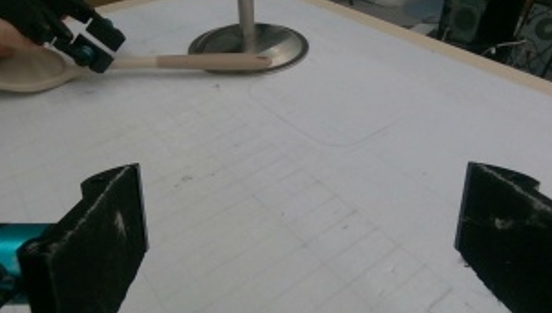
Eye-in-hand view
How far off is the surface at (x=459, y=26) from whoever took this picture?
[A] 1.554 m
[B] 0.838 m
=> A
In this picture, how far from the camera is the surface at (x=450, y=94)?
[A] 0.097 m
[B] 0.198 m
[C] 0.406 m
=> C
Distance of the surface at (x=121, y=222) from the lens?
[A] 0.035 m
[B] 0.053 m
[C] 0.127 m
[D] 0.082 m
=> D
